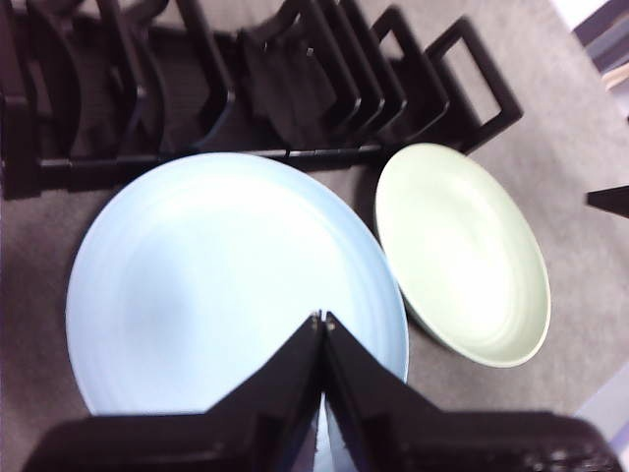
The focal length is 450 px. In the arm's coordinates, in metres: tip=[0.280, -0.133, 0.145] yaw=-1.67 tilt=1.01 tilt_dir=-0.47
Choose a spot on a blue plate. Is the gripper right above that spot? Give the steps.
Blue plate: at (227, 285)
Spot straight below the gripper: (192, 408)
Offset right in the image ≈ 0.010 m
Offset up in the image ≈ 0.070 m
Image right, in the arm's axes = (cos(yaw), sin(yaw)) = (cos(-1.67), sin(-1.67)) = (-0.099, -0.995)
Image up, in the arm's axes = (-sin(yaw), cos(yaw)) = (0.995, -0.099)
Move = offset right * image right + offset up * image up = 0.010 * (-0.099, -0.995) + 0.070 * (0.995, -0.099) = (0.069, -0.017) m
Goal = tip + move = (0.280, -0.133) + (0.069, -0.017) = (0.349, -0.150) m
Distance to move = sqrt(0.069^2 + (-0.017)^2) = 0.071 m
Lined up (within 0.02 m)? 0.071 >= 0.02, so no
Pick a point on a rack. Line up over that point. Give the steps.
Rack: at (257, 88)
Spot straight below the gripper: (192, 408)
Offset right in the image ≈ 0.007 m
Offset up in the image ≈ 0.220 m
Image right, in the arm's axes = (cos(yaw), sin(yaw)) = (cos(-1.67), sin(-1.67)) = (-0.099, -0.995)
Image up, in the arm's axes = (-sin(yaw), cos(yaw)) = (0.995, -0.099)
Move = offset right * image right + offset up * image up = 0.007 * (-0.099, -0.995) + 0.220 * (0.995, -0.099) = (0.218, -0.029) m
Goal = tip + move = (0.280, -0.133) + (0.218, -0.029) = (0.498, -0.162) m
Distance to move = sqrt(0.218^2 + (-0.029)^2) = 0.220 m
Lined up to begin with (within 0.02 m)? 0.220 >= 0.02, so no
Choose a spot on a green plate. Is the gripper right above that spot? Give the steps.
Green plate: at (462, 251)
Spot straight below the gripper: (192, 408)
Offset right in the image ≈ 0.224 m
Offset up in the image ≈ 0.155 m
Image right, in the arm's axes = (cos(yaw), sin(yaw)) = (cos(-1.67), sin(-1.67)) = (-0.099, -0.995)
Image up, in the arm's axes = (-sin(yaw), cos(yaw)) = (0.995, -0.099)
Move = offset right * image right + offset up * image up = 0.224 * (-0.099, -0.995) + 0.155 * (0.995, -0.099) = (0.132, -0.238) m
Goal = tip + move = (0.280, -0.133) + (0.132, -0.238) = (0.412, -0.371) m
Distance to move = sqrt(0.132^2 + (-0.238)^2) = 0.272 m
Lined up (within 0.02 m)? 0.272 >= 0.02, so no
